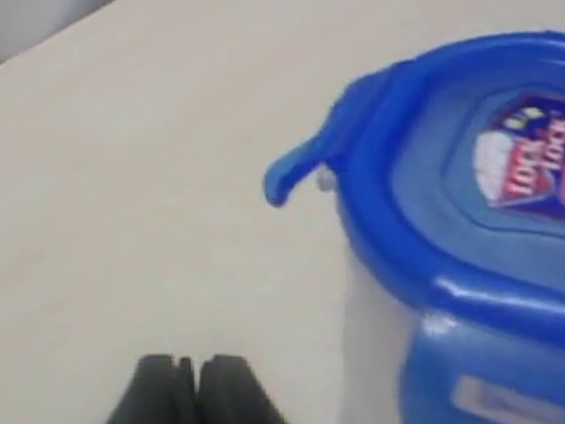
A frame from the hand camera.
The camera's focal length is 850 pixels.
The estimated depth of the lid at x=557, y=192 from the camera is 14.2 cm.
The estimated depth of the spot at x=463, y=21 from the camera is 52.8 cm.
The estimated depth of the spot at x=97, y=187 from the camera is 40.4 cm.
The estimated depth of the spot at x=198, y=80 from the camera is 47.9 cm.
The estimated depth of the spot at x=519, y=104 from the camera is 16.0 cm.
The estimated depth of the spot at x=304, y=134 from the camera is 44.0 cm.
